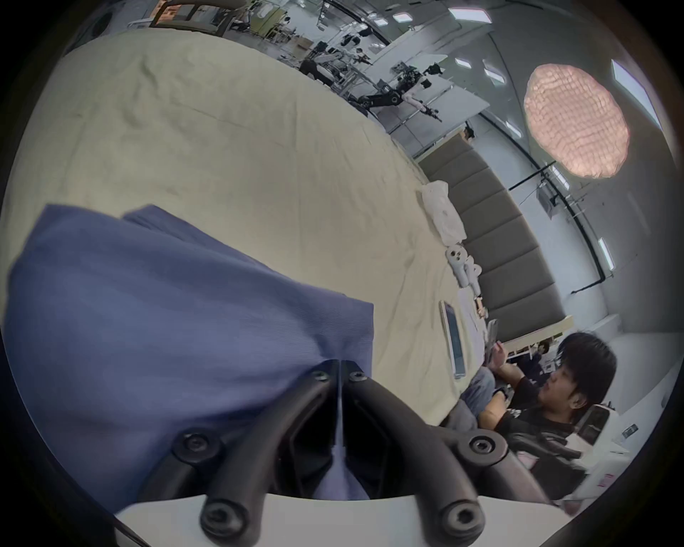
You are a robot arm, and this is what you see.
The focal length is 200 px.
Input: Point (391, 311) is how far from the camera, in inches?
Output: 9.2 in
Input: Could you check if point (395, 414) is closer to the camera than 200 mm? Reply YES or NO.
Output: YES
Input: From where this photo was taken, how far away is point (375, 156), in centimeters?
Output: 49.2 cm
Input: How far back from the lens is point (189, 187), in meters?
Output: 0.118 m
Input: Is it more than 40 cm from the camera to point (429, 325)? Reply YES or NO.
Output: NO
